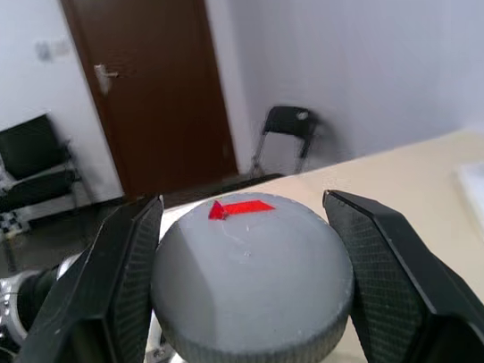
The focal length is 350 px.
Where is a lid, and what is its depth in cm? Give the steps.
Position in the image: (251, 282)
Edge pixels: (152, 276), (351, 301)
Apparent span = √((351 - 152)² + (301 - 276)²) = 201 px
Real span ≈ 4.3 cm
Depth = focal length × real span / apparent span = 350 × 4.3 / 201 = 7.5 cm
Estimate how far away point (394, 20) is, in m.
0.866
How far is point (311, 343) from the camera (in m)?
0.067
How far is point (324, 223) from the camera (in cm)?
9.0
